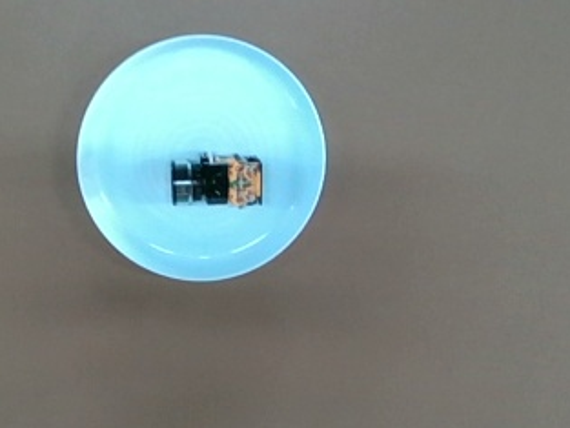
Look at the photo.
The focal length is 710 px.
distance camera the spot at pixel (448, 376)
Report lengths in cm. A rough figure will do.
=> 62 cm
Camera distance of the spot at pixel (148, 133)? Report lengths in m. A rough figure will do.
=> 0.53 m
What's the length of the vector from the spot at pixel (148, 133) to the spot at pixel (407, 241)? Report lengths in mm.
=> 222 mm
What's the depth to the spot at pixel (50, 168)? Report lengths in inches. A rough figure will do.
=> 21 in
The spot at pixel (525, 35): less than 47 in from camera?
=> yes
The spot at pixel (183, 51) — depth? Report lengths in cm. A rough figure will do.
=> 51 cm
